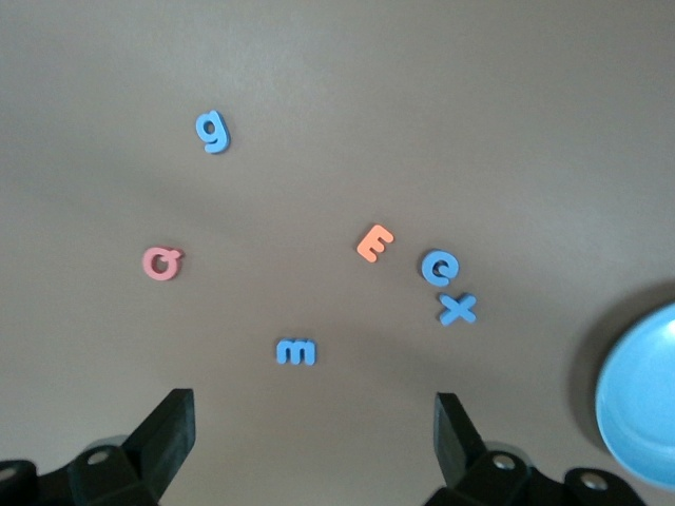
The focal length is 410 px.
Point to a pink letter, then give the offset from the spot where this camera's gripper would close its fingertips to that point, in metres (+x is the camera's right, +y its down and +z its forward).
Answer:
(161,261), offset (-0.161, -0.058, 0.226)

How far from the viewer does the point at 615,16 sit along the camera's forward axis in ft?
1.067

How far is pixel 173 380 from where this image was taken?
16.51 inches

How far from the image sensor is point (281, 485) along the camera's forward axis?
1.449 ft

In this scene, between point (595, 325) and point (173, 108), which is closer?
point (173, 108)

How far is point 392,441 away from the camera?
42.2 centimetres

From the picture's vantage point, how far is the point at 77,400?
0.431m

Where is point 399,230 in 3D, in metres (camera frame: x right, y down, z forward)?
(0.053, -0.025, 0.372)

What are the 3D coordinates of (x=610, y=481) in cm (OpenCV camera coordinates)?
(6.2, 5.2, 9.4)

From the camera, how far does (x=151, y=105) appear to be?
1.177 ft

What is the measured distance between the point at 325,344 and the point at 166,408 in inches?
10.78

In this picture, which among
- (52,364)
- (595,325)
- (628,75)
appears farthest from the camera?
(52,364)

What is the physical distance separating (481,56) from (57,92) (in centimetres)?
37.0

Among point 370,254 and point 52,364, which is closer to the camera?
point 370,254

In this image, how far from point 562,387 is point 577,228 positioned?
0.158 meters

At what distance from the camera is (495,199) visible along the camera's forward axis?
0.362m

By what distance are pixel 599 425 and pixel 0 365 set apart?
60.3 cm

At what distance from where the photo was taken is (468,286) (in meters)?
0.381
